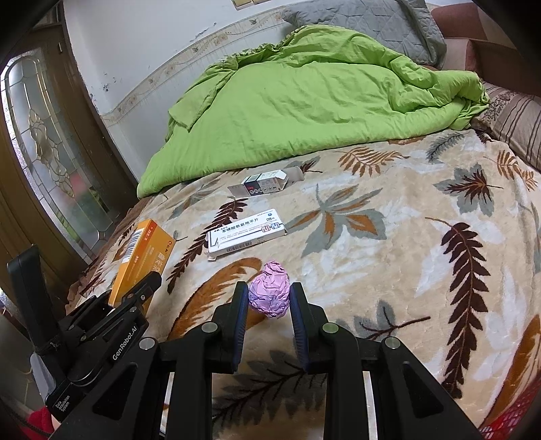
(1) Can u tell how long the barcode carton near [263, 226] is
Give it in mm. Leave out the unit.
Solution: 111
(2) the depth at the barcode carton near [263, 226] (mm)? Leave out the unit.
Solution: 295
